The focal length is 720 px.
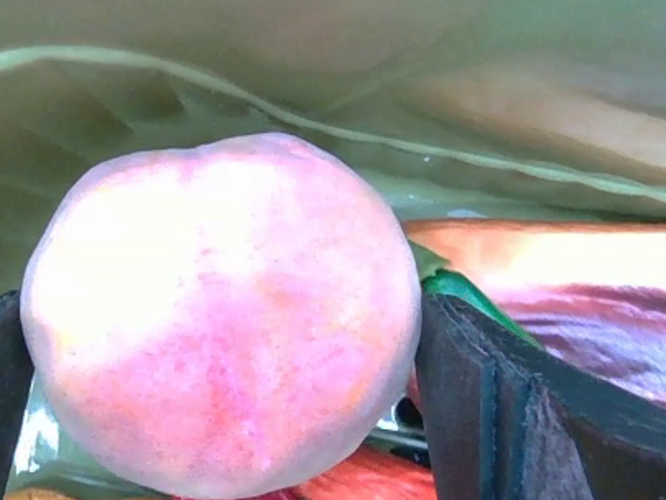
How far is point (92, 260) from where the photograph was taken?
0.117 metres

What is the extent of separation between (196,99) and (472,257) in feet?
0.286

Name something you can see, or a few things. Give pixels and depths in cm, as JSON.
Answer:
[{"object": "pink peach", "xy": [222, 308], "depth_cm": 11.7}]

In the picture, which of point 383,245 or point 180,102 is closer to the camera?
point 383,245

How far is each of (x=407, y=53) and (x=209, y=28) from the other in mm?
32

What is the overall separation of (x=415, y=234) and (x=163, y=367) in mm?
101

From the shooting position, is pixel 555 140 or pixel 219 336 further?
pixel 555 140

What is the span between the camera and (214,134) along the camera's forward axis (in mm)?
170

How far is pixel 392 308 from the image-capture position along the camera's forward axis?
0.128 m

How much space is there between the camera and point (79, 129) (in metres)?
0.148

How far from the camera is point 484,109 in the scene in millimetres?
142

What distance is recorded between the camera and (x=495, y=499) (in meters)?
0.108

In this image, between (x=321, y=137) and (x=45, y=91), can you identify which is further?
(x=321, y=137)

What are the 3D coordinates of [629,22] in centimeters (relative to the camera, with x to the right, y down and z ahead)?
(3.8, -2.9, 9.4)

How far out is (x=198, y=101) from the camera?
151 millimetres

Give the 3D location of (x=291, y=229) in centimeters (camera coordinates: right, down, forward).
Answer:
(-0.7, -0.4, 12.1)

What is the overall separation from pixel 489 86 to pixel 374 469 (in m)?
0.117

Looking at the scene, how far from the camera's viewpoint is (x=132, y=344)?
0.115 m
